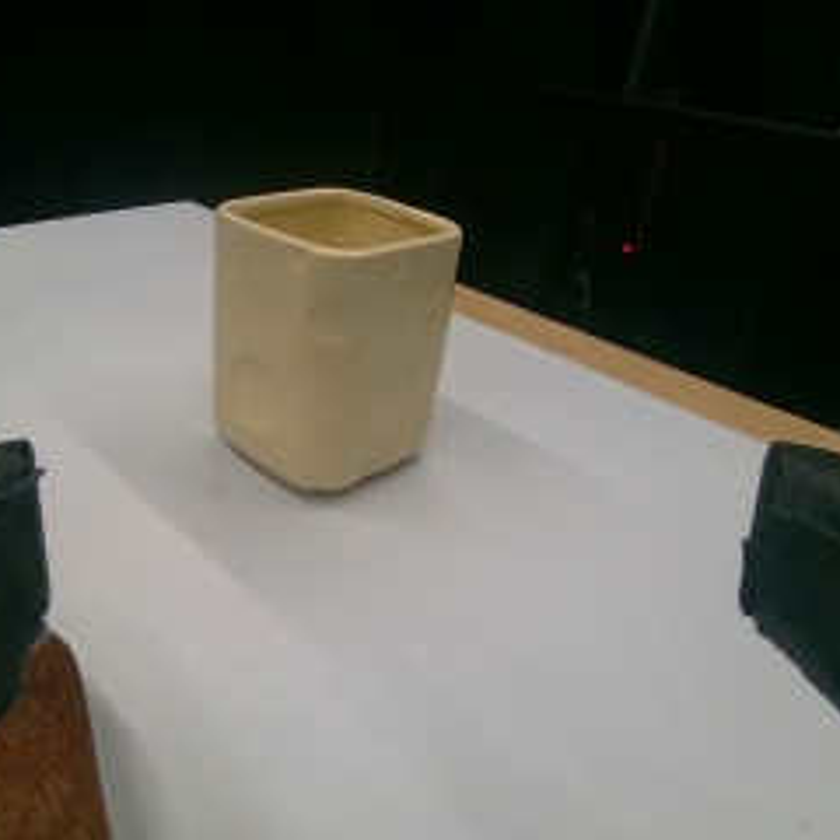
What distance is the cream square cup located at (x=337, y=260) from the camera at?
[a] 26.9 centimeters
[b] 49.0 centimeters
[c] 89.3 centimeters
a
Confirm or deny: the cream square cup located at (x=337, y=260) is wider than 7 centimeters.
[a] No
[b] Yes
b
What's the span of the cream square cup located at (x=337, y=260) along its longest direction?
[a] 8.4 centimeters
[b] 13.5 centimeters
b
